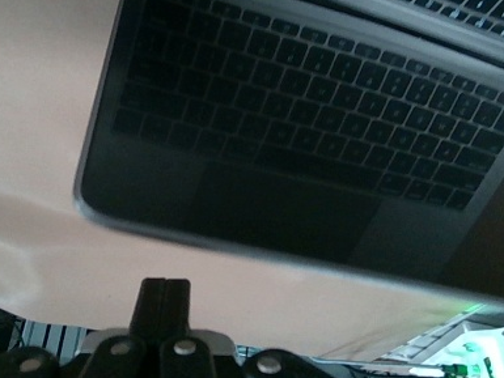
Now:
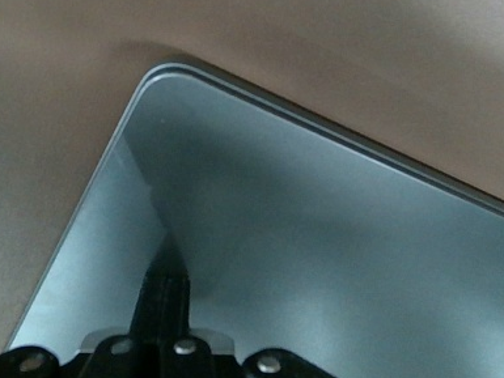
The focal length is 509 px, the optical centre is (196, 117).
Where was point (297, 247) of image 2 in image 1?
out of view
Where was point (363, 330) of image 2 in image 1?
out of view
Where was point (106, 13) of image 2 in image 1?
out of view
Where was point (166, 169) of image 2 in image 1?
out of view
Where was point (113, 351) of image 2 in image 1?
on the gripper
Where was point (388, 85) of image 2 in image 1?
out of view
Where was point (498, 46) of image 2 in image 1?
out of view
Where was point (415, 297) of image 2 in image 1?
out of view
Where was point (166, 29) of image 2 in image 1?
out of view
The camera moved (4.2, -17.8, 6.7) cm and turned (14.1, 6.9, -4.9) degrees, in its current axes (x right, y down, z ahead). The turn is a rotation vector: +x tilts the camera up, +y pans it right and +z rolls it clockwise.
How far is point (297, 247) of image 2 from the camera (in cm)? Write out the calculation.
Match in image 1: out of view, so can't triangulate
Depth ≈ 16.6 cm
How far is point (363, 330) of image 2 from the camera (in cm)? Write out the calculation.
Match in image 1: out of view, so can't triangulate
Depth ≈ 18.7 cm
